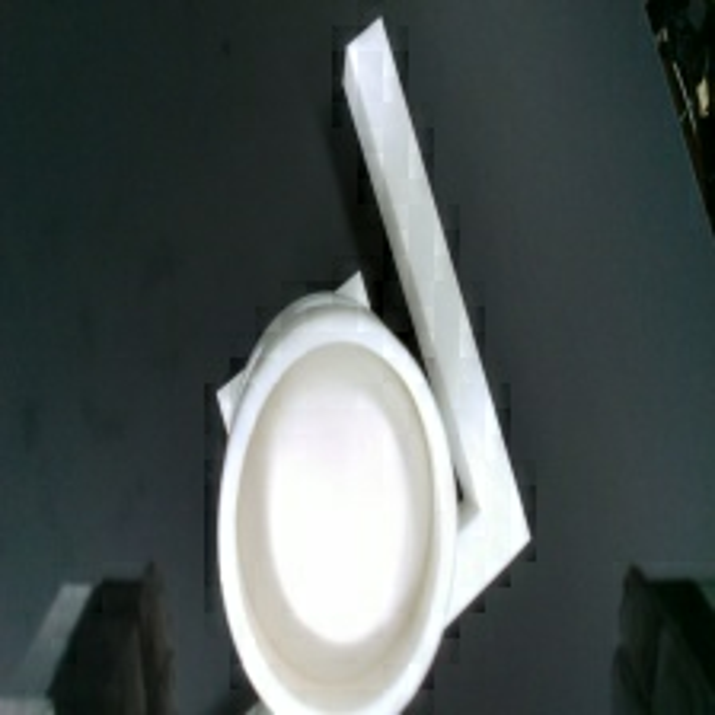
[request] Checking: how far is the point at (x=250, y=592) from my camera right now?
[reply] 131 mm
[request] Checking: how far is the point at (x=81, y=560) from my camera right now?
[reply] 266 mm
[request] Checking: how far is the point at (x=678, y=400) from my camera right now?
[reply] 303 mm
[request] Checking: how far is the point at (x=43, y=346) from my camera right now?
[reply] 268 mm
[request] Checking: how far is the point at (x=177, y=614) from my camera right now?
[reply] 270 mm
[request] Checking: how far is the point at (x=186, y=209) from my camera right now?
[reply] 278 mm
